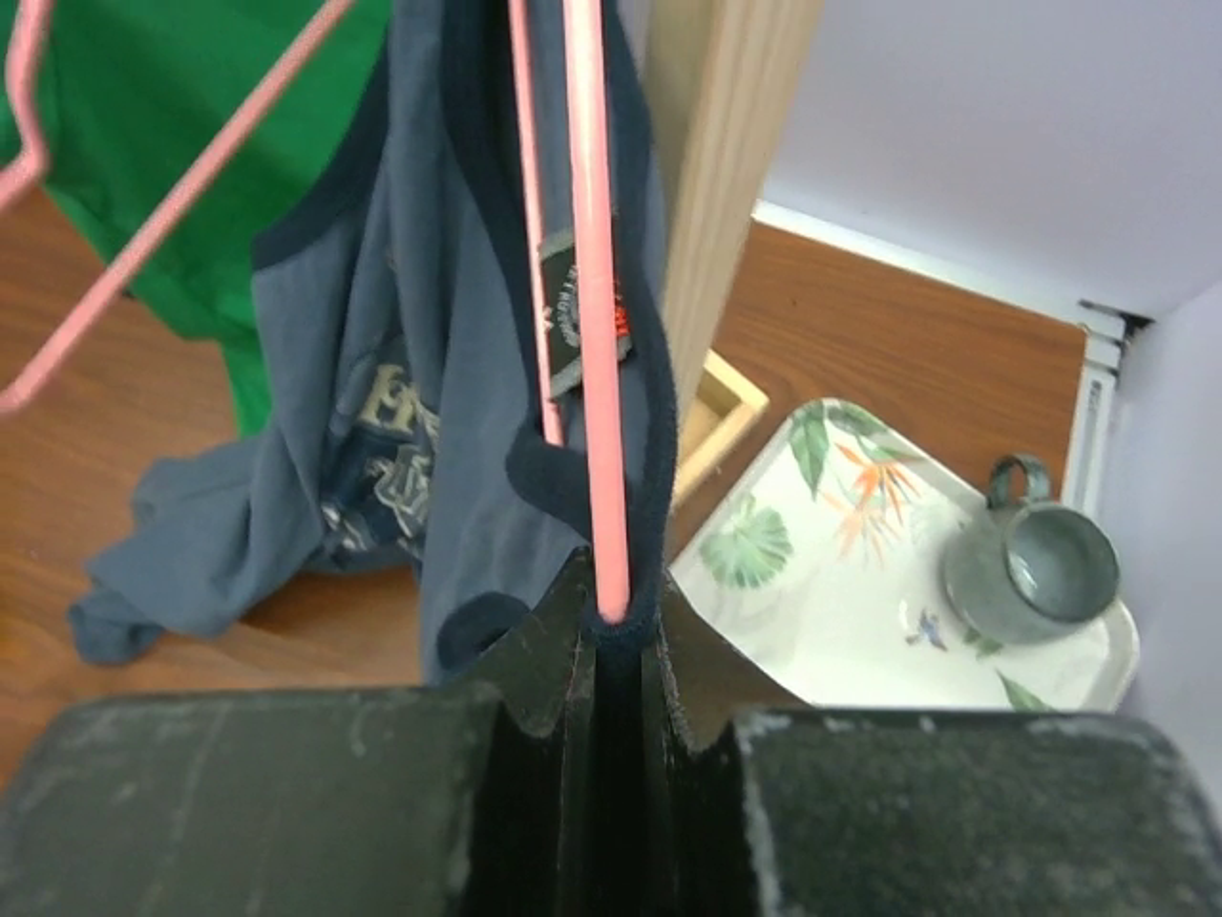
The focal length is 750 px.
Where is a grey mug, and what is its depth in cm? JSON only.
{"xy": [1051, 572], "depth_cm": 51.1}
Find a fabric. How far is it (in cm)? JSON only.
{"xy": [142, 77], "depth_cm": 33.4}
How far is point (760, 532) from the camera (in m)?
0.56
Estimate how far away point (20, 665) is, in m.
0.51
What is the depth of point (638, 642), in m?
0.10
